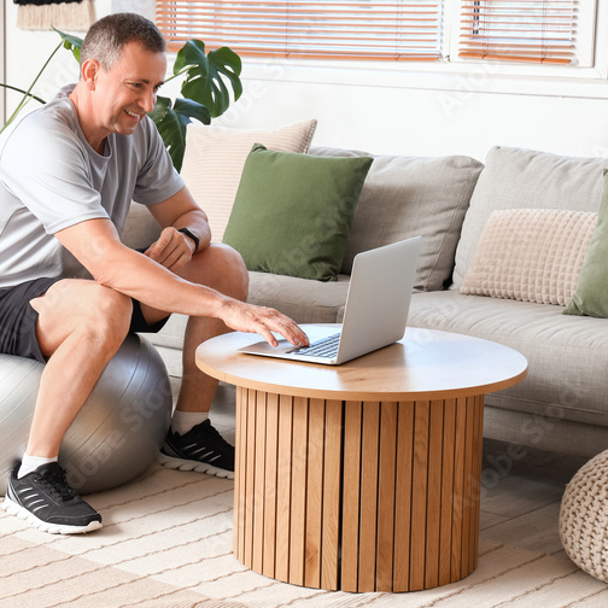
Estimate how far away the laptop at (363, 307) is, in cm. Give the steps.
Endpoints: (275, 357), (420, 237)
Real span ~ 38.7 cm
Span in pixels = sqrt((420 - 275)**2 + (357 - 237)**2) = 188 px
Focal length ~ 1320 px
Depth = focal length * real span / span in pixels = 1320 * 38.7 / 188 = 271.7 cm
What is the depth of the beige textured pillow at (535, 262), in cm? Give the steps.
Endpoints: (459, 290), (596, 215)
Real span ~ 42.3 cm
Span in pixels = sqrt((596 - 459)**2 + (290 - 215)**2) = 156 px
Depth = focal length * real span / span in pixels = 1320 * 42.3 / 156 = 357.9 cm
